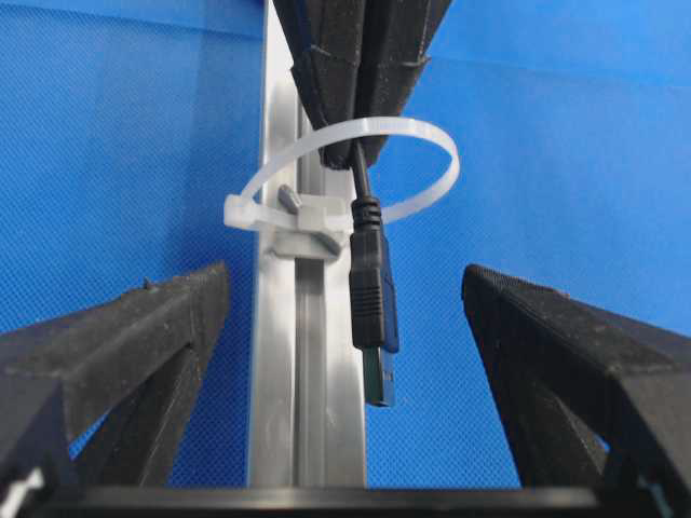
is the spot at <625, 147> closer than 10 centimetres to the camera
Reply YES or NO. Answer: NO
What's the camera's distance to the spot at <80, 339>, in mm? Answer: 92 millimetres
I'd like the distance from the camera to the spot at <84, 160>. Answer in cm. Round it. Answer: 23 centimetres
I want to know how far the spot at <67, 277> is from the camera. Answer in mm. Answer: 206 millimetres
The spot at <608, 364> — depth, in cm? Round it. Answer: 9 centimetres
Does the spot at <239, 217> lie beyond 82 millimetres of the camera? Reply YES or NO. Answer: YES
